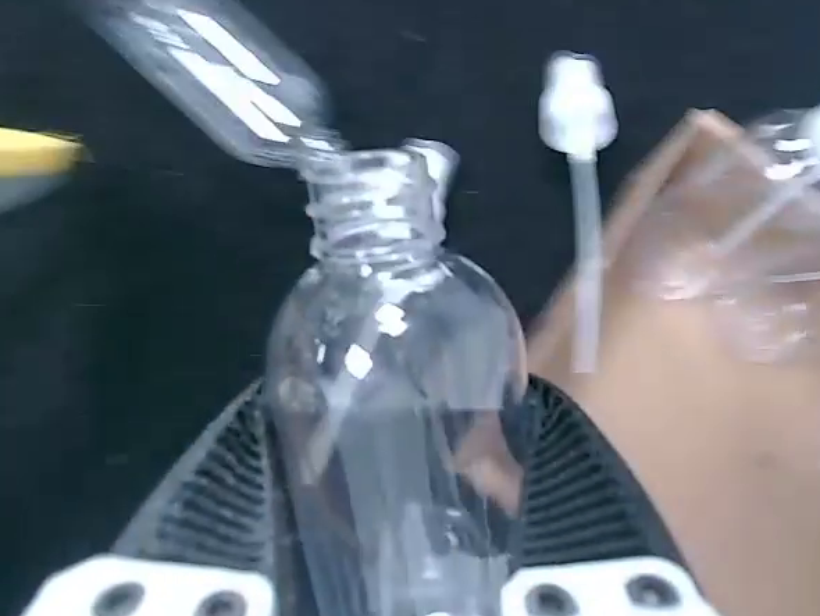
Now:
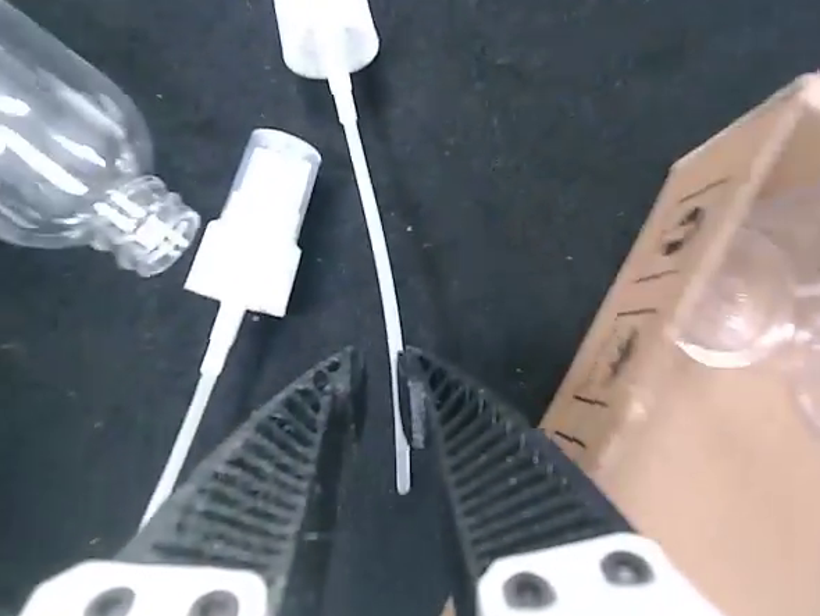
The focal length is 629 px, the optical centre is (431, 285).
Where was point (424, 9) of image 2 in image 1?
[473, 34]
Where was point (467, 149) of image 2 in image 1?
[496, 120]
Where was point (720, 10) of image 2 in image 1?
[659, 50]
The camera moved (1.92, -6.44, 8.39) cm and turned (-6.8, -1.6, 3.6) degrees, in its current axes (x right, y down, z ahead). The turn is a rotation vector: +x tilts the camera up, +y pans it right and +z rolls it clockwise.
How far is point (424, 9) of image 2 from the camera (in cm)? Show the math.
Same point in image 1: (473, 34)
Lens distortion: small
Without the rotation = (473, 34) rotated by (6.8, 1.6, -3.6) degrees = (474, -61)
Parallax in y = -61 - 9 = -70 px
Pixels from centre = -61 - 285 = -346 px
Depth = (focal length · move down - pixels from centre · move ahead) / parallax = (629 · (-6.44) - (-346) · 8.39) / (-70) = (-4050.76 - (-2902.94)) / (-70) = -1147.82 / (-70) = 16.4 cm
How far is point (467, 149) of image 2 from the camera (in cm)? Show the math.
Same point in image 1: (496, 120)
Lens distortion: small
Without the rotation = (496, 120) rotated by (6.8, 1.6, -3.6) degrees = (503, 32)
Parallax in y = 32 - 149 = -117 px
Pixels from centre = 32 - 285 = -253 px
Depth = (focal length · move down - pixels from centre · move ahead) / parallax = (629 · (-6.44) - (-253) · 8.39) / (-117) = (-4050.76 - (-2122.67)) / (-117) = -1928.09 / (-117) = 16.5 cm
